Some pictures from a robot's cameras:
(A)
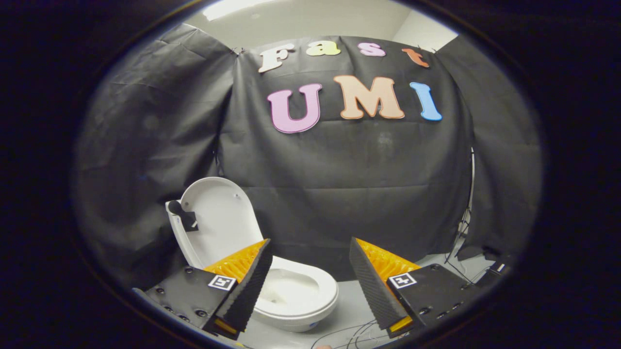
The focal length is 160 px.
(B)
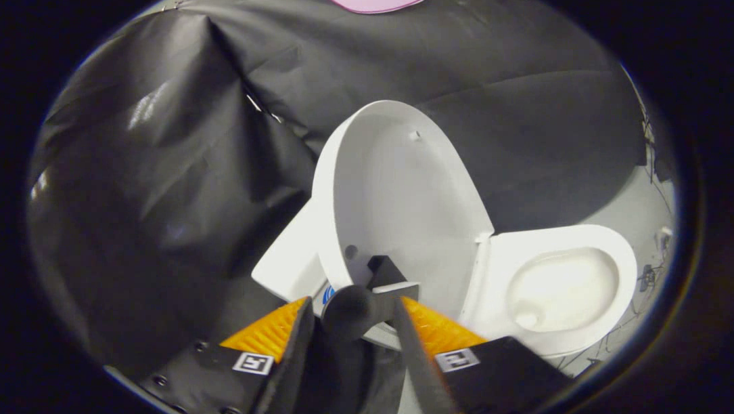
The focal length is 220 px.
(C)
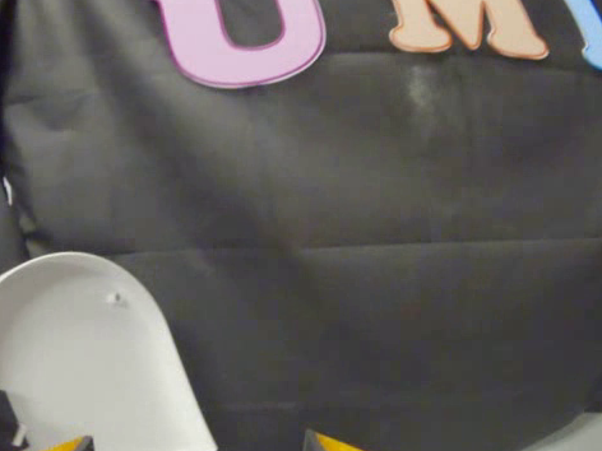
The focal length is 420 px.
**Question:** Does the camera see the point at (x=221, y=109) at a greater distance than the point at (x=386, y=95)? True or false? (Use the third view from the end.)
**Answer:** True.

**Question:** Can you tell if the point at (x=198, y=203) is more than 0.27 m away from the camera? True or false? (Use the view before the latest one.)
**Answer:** True.

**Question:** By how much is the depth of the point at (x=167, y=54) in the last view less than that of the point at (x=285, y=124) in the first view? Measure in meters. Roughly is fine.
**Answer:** 0.12

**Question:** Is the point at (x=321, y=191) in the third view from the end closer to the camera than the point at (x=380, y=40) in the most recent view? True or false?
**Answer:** False.

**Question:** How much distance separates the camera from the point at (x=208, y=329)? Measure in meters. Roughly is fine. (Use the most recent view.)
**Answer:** 0.76

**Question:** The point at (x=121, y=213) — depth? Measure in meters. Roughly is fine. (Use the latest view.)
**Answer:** 0.72

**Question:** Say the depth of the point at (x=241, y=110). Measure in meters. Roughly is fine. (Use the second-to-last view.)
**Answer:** 0.50

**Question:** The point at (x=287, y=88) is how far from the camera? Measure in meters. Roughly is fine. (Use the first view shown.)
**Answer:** 0.78

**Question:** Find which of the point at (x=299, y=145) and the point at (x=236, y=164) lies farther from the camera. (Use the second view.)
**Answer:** point at (x=299, y=145)

